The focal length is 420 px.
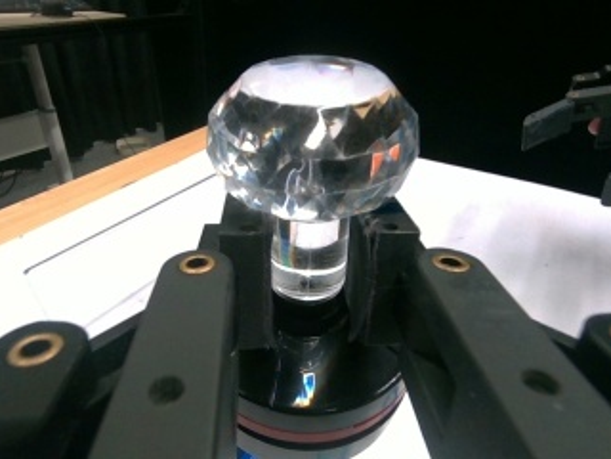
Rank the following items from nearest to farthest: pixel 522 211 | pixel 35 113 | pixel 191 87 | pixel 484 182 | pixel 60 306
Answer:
pixel 60 306 < pixel 522 211 < pixel 484 182 < pixel 191 87 < pixel 35 113

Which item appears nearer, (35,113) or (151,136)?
(35,113)

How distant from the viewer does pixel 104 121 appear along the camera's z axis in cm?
213.5

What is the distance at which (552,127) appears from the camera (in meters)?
0.321

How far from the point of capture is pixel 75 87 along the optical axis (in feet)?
6.343

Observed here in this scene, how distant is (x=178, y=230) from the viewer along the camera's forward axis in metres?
0.383

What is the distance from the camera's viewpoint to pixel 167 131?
1.467 metres

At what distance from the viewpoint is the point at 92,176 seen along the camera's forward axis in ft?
1.634

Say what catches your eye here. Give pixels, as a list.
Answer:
- clear faceted knob (314, 134)

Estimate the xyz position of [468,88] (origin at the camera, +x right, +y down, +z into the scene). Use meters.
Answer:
(0.379, -0.328, 0.988)

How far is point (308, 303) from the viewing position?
0.331ft

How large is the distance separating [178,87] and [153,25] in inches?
8.58

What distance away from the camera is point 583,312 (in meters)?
0.330

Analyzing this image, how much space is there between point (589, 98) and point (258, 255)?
32.5 centimetres

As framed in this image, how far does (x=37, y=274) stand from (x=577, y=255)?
1.551 feet

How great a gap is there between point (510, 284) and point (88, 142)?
87.98 inches

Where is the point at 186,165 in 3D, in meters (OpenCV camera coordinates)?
(-0.149, -0.079, 0.506)

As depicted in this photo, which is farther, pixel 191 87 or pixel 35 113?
pixel 35 113
